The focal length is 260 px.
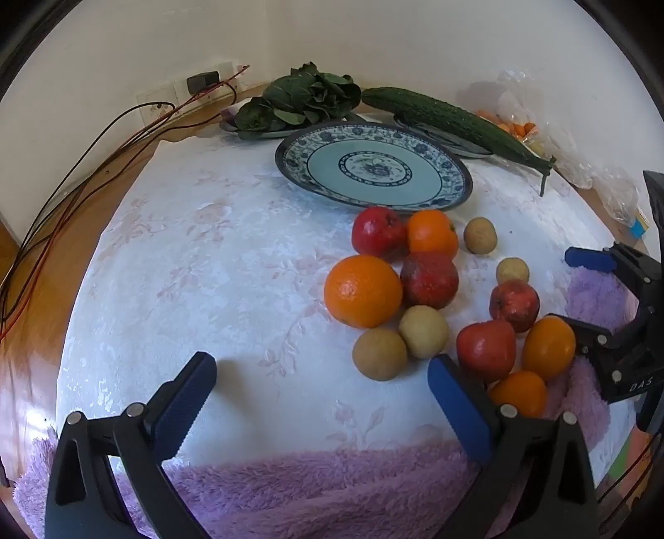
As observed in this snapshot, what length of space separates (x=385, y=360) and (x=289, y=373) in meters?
0.045

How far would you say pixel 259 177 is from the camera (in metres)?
0.206

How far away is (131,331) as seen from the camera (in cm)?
11.9

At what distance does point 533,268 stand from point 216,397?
0.758 feet

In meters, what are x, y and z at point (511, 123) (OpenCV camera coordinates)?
(0.377, -0.317, 0.321)

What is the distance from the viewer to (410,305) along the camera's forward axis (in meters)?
0.117

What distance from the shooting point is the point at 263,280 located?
5.58 inches

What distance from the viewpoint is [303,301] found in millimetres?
134

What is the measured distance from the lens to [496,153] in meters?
0.226

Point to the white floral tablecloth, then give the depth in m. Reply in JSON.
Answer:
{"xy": [208, 270], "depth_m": 0.146}

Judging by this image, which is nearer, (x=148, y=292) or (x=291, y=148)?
(x=148, y=292)

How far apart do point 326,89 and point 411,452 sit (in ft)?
1.103

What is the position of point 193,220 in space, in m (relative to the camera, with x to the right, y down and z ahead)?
(-0.099, -0.049, 0.175)

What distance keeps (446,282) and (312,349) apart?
0.071 meters

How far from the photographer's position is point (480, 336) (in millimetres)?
95

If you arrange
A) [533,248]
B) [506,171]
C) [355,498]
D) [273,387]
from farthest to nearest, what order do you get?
1. [506,171]
2. [533,248]
3. [273,387]
4. [355,498]

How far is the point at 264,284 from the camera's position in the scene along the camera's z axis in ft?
0.459

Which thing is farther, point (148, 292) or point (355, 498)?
point (148, 292)
